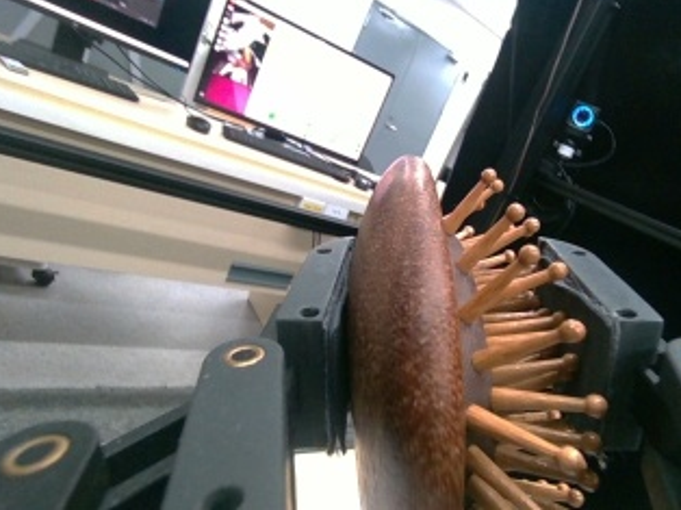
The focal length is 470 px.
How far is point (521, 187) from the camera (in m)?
1.391
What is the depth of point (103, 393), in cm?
128.1
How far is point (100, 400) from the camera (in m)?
1.260
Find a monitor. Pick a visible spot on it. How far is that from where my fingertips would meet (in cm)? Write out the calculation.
Where the fingertips would meet: at (440, 280), depth ≈ 11.4 cm
Monitor: at (283, 81), depth ≈ 157.6 cm
Ahead = object depth − fingertip depth = 157.6 − 11.4 = 146.2 cm
Right of the fingertips ≈ -40.3 cm
Down from the fingertips ≈ -57.3 cm
Total distance = √(ahead² + right² + down²) = √(146.2² + (-40.3)² + (-57.3)²) = 162.1 cm
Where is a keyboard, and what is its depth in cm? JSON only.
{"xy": [24, 51], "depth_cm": 121.0}
